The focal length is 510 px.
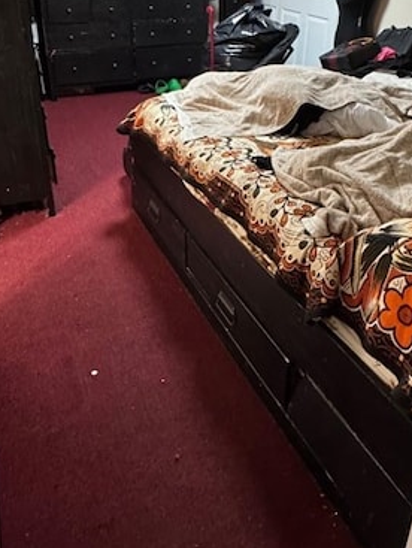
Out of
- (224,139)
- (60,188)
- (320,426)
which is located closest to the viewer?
(320,426)

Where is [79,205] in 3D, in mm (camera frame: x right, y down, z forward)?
(-635, -374, 2588)

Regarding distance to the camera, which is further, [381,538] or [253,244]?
[253,244]

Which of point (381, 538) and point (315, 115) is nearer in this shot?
point (381, 538)

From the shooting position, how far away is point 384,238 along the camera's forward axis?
1.07 meters

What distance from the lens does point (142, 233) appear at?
2.37 metres

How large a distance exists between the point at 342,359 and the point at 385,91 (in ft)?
4.51

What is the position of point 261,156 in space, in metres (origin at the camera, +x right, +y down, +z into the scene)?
(0.18, -0.39, 1.59)

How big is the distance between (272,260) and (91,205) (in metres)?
1.48

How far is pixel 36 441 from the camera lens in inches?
60.0

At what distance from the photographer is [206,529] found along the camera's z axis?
4.32ft

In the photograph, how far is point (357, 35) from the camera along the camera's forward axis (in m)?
3.52

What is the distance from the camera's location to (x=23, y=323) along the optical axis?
6.24 feet

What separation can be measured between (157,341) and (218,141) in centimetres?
72

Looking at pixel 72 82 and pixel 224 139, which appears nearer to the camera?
pixel 224 139

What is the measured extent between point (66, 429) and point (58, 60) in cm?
325

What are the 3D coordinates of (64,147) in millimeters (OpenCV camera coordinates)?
(-901, -843, 3225)

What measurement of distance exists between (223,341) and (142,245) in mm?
706

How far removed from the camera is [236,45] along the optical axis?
397 centimetres

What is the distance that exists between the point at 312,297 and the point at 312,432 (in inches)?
15.1

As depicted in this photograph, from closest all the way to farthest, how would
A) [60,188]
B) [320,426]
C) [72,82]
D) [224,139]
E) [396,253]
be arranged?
[396,253] < [320,426] < [224,139] < [60,188] < [72,82]

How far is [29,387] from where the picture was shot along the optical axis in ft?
5.49

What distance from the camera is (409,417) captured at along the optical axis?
3.29 feet
